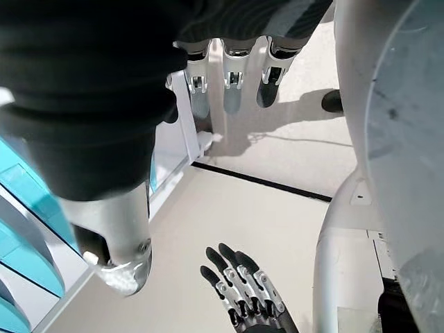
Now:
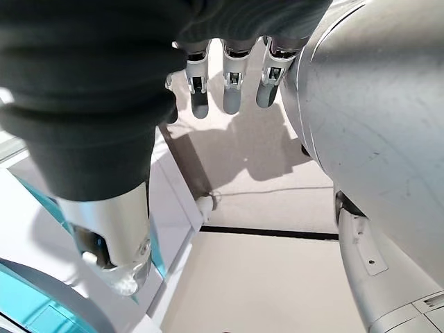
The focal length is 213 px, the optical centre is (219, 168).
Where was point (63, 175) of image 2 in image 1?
on the gripper
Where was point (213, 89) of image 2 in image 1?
hidden
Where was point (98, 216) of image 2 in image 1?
on the gripper
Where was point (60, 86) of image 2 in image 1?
on the gripper
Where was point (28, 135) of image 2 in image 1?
on the gripper
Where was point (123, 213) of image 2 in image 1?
on the gripper
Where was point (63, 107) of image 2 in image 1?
on the gripper
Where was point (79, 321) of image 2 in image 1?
hidden
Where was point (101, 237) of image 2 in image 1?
on the gripper
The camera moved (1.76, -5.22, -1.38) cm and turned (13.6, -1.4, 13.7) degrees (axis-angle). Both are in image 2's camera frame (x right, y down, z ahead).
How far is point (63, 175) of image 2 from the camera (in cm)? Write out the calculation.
Match in image 1: it moves with the camera, so can't triangulate
Depth ≈ 5.5 cm
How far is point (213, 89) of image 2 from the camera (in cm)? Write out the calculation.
Match in image 1: hidden, so can't triangulate
Depth ≈ 78.3 cm
